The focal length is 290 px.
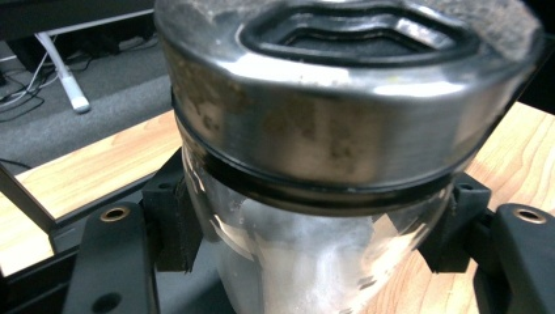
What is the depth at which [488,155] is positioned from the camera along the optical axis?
327 millimetres

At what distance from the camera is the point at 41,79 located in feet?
5.63

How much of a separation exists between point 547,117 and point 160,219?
20.42 inches

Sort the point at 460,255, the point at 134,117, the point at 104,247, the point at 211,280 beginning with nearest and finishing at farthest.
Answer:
the point at 104,247 → the point at 460,255 → the point at 211,280 → the point at 134,117

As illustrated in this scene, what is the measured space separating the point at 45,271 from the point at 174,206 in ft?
0.10

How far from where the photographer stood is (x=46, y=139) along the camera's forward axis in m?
1.32

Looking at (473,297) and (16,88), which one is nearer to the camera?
(473,297)

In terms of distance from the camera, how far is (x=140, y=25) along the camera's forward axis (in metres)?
2.00

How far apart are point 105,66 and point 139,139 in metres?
1.95

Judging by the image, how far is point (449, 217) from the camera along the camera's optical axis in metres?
0.08

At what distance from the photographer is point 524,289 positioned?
5.4 centimetres

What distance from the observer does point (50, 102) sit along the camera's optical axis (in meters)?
1.54

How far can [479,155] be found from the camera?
327 mm

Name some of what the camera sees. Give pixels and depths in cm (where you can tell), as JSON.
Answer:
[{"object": "jar", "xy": [327, 196], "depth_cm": 5.3}, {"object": "metal lid", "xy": [347, 84]}]

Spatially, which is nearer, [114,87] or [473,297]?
[473,297]

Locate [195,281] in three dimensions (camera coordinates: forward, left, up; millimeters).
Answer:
(203, 59, -89)

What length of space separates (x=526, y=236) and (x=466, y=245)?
1.9 cm

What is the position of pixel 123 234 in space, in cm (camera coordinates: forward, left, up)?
(6.4, 3.5, -1.8)
